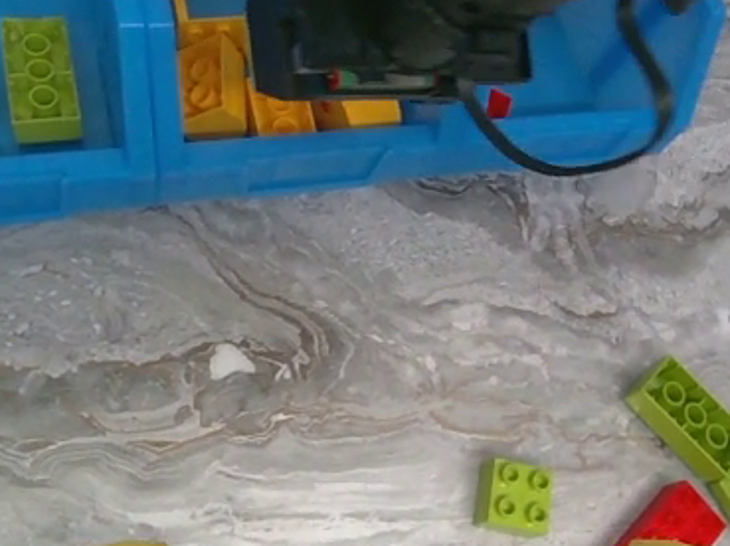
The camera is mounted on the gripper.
Let me know the depth of the red lego at (x=679, y=517). (in cm)
About 39.4 cm
What would you say the width of the small green lego at (x=517, y=489) is? (in cm)
About 3.7 cm
How far off is the green brick at (x=683, y=414) from the red lego at (x=679, y=517)? (in cm)
About 5.6 cm
